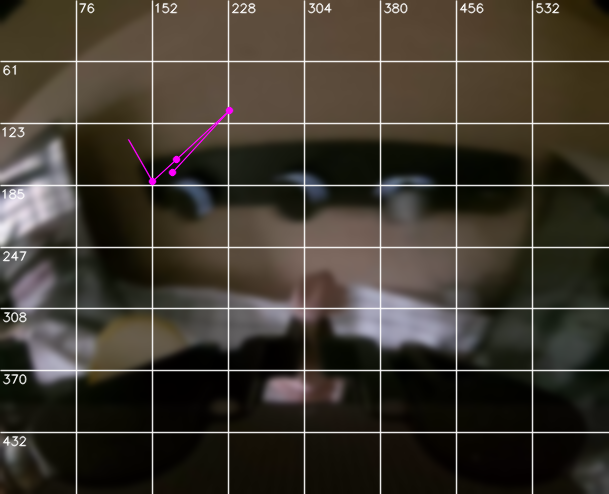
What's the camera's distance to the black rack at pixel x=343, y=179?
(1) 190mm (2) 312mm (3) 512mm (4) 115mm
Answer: 2
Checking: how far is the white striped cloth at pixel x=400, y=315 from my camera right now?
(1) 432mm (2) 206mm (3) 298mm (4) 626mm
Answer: 1
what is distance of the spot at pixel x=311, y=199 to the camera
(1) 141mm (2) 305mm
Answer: 2
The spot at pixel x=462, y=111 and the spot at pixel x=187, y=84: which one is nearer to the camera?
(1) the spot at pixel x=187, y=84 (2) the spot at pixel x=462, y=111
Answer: 2
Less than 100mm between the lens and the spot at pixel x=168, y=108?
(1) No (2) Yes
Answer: 1
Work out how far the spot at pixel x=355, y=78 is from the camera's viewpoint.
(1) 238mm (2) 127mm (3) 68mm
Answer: 1
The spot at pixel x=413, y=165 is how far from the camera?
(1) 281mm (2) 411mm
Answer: 1
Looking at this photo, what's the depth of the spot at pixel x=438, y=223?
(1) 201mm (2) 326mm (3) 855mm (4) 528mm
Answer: 2
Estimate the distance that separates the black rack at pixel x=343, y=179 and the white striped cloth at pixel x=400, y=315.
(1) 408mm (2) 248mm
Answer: 2
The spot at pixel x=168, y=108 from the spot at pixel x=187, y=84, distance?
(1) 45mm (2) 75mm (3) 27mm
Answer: 1
